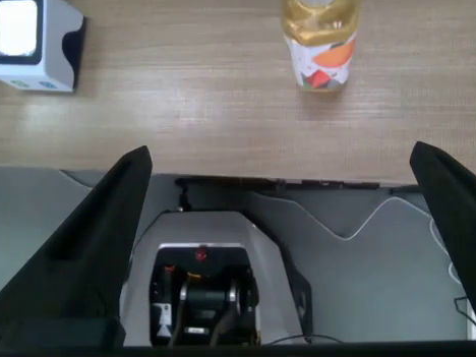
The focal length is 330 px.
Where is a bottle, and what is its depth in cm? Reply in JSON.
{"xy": [320, 11], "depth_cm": 23.7}
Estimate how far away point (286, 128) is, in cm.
38.9
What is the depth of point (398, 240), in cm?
103.0
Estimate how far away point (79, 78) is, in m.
0.45
